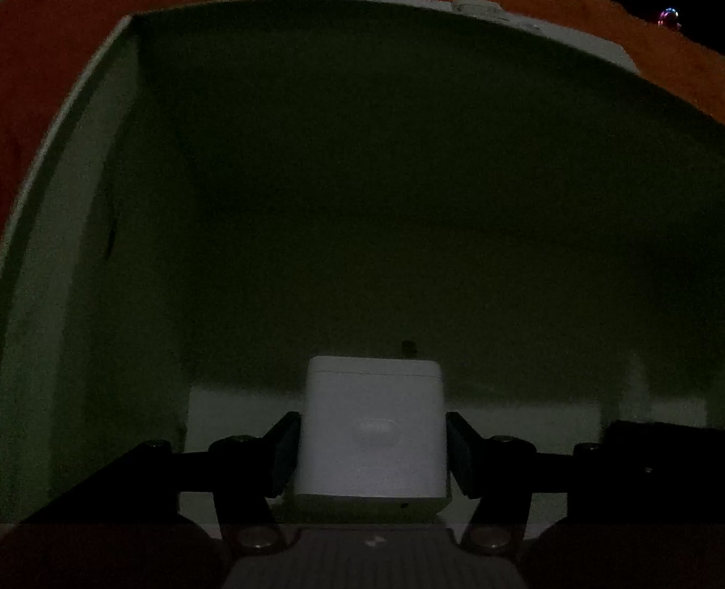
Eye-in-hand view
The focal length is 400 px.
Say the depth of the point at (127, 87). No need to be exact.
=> 10 centimeters
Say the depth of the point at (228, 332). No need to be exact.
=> 20 centimeters
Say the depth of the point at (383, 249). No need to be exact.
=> 22 centimeters
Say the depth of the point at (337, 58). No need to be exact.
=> 12 centimeters
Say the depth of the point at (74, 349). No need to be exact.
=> 10 centimeters
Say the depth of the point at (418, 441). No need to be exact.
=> 11 centimeters
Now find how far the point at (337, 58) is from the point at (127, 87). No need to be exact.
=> 7 centimeters
